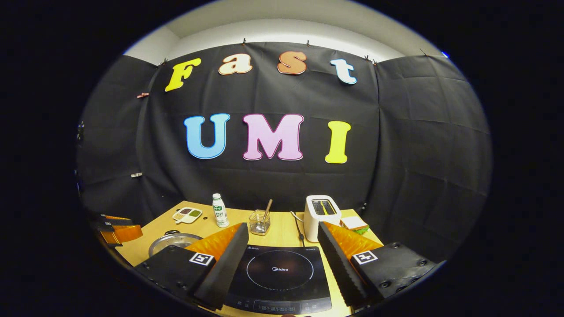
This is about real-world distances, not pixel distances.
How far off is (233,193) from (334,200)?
73.5cm

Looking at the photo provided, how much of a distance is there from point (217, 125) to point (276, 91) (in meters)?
0.460

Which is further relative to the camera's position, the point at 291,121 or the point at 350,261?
the point at 291,121

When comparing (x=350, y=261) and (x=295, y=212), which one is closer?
(x=350, y=261)

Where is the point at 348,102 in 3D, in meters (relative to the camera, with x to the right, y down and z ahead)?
(0.489, -0.497, 0.890)

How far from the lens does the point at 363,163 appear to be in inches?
38.03

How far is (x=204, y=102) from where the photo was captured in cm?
78.3

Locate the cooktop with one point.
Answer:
[280, 273]

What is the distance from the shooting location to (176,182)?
78.8cm

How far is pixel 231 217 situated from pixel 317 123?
0.854 metres

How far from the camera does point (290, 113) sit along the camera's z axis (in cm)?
86.8

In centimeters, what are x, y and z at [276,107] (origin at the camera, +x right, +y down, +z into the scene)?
(-4.4, -39.9, 85.3)

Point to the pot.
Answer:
(172,241)

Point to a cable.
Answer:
(300, 235)

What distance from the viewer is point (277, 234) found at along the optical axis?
0.590 m

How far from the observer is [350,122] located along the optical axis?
911 mm

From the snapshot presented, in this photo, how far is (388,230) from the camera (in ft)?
2.465

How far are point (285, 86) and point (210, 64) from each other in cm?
63.6

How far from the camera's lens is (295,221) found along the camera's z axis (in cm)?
70.2
